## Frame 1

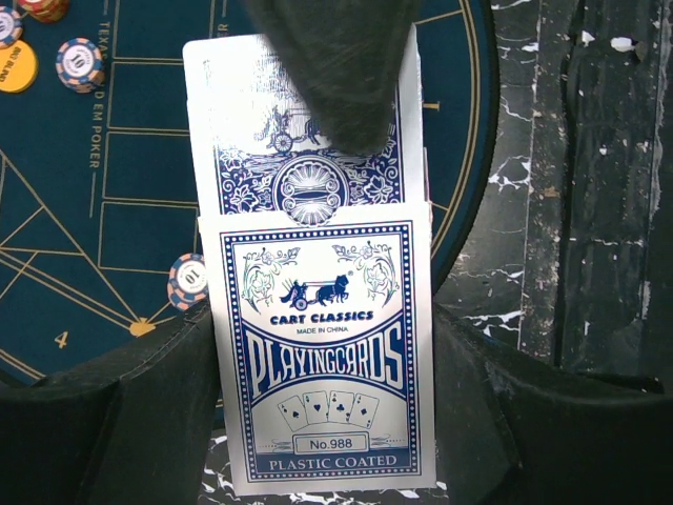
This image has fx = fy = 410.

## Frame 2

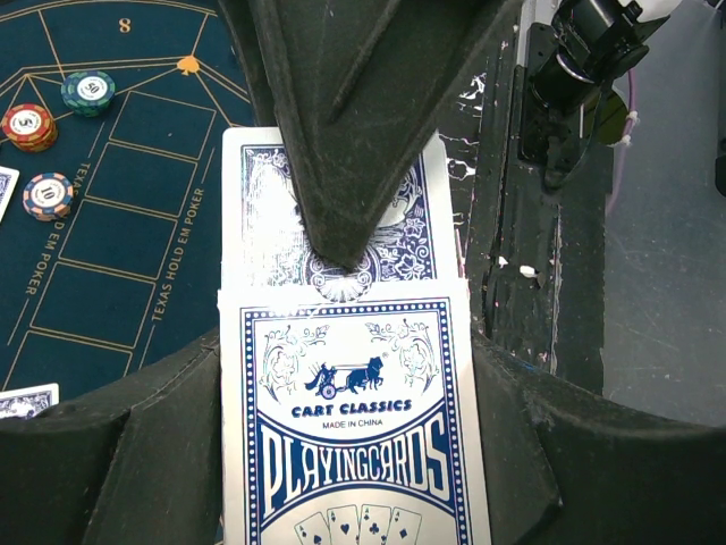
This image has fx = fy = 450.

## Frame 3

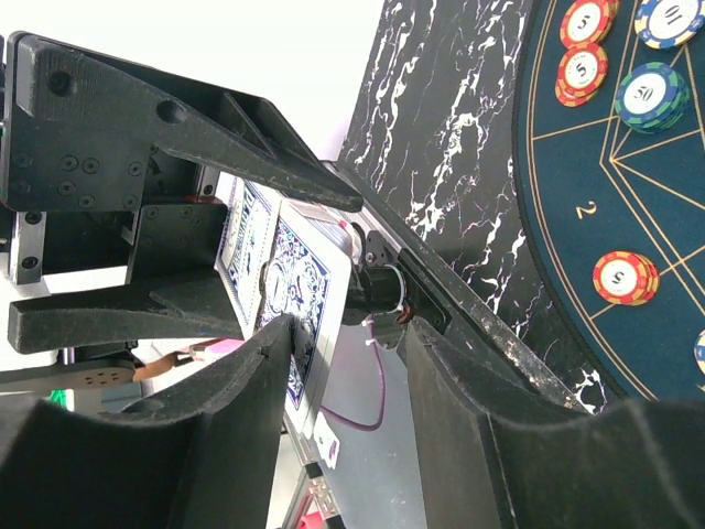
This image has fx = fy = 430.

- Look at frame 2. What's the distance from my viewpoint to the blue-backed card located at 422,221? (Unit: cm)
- 12.3 cm
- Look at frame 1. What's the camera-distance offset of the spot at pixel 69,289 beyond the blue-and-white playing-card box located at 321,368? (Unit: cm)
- 25.0 cm
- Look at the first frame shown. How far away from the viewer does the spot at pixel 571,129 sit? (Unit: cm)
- 34.8 cm
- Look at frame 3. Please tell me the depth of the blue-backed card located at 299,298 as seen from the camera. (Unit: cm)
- 14.5 cm
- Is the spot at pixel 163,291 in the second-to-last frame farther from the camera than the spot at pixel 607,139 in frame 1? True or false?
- True
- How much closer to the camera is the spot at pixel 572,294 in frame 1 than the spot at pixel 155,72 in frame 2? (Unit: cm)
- 10.7 cm
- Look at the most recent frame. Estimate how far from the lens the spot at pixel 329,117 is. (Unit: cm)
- 72.9 cm
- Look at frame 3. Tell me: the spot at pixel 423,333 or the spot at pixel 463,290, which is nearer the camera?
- The spot at pixel 423,333
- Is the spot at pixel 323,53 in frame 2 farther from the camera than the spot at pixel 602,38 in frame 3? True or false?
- False
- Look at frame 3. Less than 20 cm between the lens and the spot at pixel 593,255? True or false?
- False
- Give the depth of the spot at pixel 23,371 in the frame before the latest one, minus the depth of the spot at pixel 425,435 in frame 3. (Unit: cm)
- 25.3 cm
